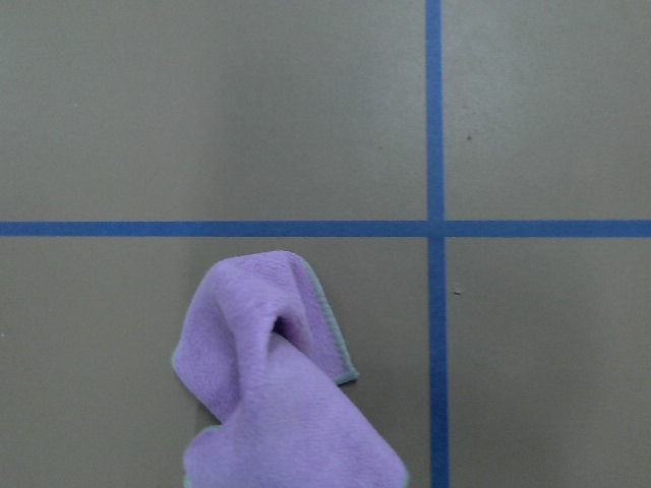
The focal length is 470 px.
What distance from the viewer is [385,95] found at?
11.83 inches

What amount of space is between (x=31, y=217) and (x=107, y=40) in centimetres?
13.6

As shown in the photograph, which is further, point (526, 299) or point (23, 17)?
point (23, 17)

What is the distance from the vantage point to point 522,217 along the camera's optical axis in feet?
0.905

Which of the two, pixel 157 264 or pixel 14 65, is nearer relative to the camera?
pixel 157 264

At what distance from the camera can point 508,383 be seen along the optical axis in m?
0.261

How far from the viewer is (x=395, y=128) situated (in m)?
0.296

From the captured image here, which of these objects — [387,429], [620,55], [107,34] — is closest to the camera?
[387,429]

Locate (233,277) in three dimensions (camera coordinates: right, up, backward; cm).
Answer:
(-4.6, -1.7, -23.1)

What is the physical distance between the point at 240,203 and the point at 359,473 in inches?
6.74

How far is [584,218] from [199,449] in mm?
241

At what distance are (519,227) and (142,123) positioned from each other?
25.2cm

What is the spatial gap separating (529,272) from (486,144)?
0.081 m

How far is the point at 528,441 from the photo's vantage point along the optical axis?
25.5 cm

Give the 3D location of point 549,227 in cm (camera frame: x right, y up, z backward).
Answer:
(12.9, 0.9, -27.3)

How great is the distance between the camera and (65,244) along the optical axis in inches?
12.26

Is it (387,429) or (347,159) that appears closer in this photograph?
(387,429)

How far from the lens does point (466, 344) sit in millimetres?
268

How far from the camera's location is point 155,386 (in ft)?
0.942

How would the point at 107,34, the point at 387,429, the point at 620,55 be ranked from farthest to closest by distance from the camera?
the point at 107,34 > the point at 620,55 > the point at 387,429

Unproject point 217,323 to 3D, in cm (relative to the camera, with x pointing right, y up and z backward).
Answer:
(-6.0, -4.5, -25.8)

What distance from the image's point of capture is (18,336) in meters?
0.304

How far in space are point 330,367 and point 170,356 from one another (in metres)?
0.100
